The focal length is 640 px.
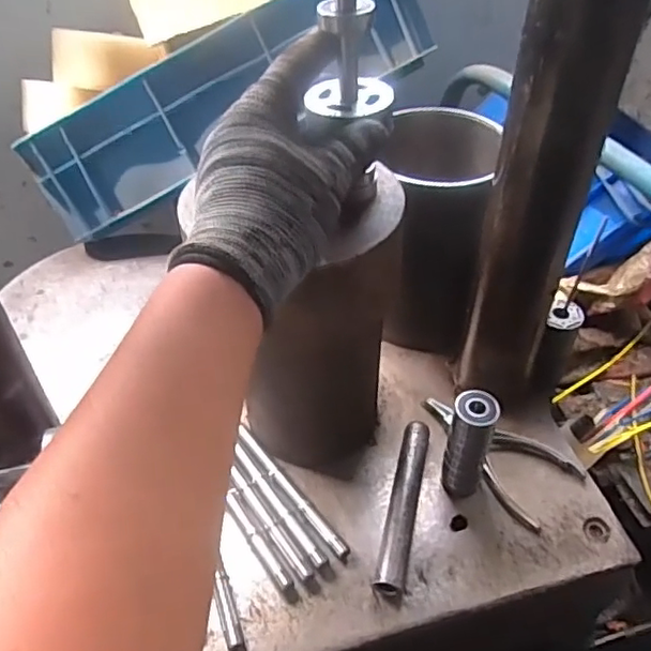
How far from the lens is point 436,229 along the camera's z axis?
0.556m

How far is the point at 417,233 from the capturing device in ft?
1.859

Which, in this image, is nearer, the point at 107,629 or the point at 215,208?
the point at 107,629

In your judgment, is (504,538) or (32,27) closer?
(504,538)

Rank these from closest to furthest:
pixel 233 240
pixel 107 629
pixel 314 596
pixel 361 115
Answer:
pixel 107 629 → pixel 233 240 → pixel 361 115 → pixel 314 596

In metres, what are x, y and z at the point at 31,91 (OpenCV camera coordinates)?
(-0.348, -0.277, 0.756)

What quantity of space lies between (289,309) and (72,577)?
220 millimetres

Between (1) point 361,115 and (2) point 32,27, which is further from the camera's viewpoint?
(2) point 32,27

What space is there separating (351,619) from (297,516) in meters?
0.083

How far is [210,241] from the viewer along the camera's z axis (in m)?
0.297

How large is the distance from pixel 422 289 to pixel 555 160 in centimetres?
20.0

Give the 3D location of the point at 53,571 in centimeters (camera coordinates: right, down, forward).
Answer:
(-8.2, 7.4, 19.3)

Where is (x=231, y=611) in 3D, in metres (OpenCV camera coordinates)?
(-0.064, 0.195, 0.435)

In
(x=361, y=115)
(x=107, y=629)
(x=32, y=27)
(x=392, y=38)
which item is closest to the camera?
(x=107, y=629)

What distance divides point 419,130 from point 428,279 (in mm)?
144

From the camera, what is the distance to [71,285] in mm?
663

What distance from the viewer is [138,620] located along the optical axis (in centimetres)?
19.4

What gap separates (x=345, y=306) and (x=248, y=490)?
0.184 m

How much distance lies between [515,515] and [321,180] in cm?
31.4

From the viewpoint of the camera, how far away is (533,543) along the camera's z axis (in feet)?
1.561

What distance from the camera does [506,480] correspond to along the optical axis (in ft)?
1.682

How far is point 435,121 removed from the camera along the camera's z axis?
1.951 feet

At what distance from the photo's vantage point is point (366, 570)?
46.6 centimetres
